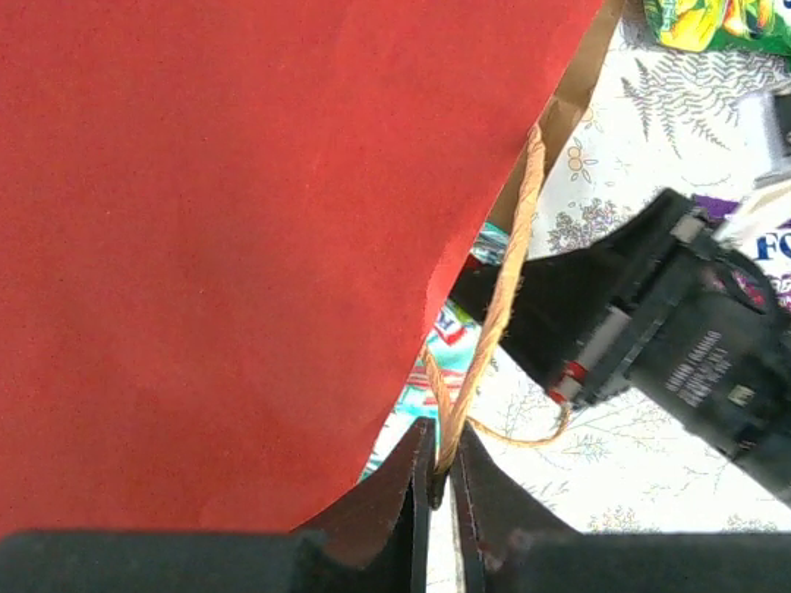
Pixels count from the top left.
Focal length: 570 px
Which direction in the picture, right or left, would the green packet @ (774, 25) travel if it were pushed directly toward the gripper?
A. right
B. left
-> B
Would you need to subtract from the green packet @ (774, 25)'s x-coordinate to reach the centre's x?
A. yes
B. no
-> A
